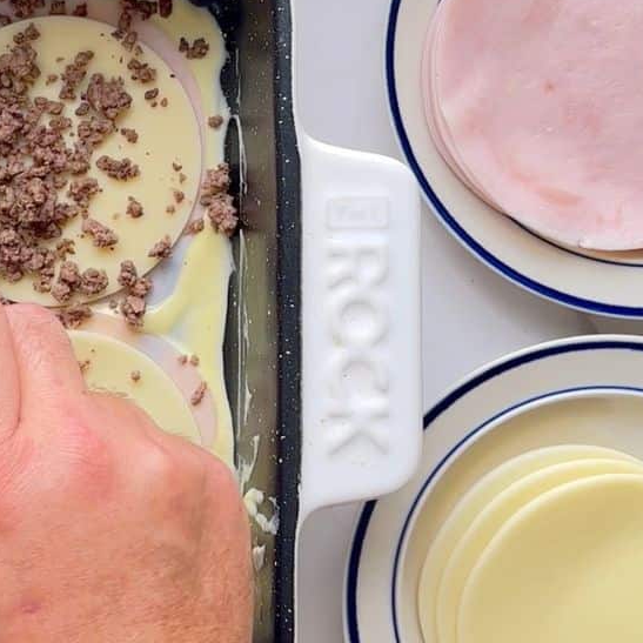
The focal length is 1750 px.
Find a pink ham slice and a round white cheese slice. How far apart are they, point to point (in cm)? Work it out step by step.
Pink ham slice: pixel (615, 64), depth ≈ 50.9 cm
Round white cheese slice: pixel (149, 149), depth ≈ 52.7 cm
Gap across the image ≈ 13.7 cm
Depth gap = 52.7 - 50.9 = 1.8 cm
Total distance = sqrt(gap across the image^2 + depth gap^2) = sqrt(13.7^2 + 1.8^2) = 13.8 cm
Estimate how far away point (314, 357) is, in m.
0.46
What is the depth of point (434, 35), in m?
0.51
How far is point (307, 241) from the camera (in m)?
0.47
